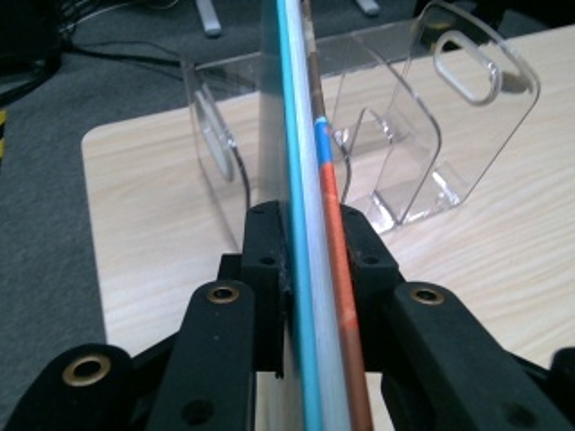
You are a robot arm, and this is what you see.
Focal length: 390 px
The range from the camera to the spot at pixel (477, 99) is 35.2 cm.
The photo places the spot at pixel (333, 54) at a depth of 36.5 cm.
The distance between the camera and the spot at pixel (331, 365) comes out to 6.2 cm.
From the look of it, the spot at pixel (557, 49) is 59.4 cm from the camera.
The spot at pixel (137, 266) is farther from the camera than the spot at pixel (141, 388) by 28.2 cm.
The depth at the spot at pixel (315, 241) is 7.6 cm.
The direct distance between the spot at pixel (315, 241) and the spot at pixel (333, 54) works out to 33.0 cm.
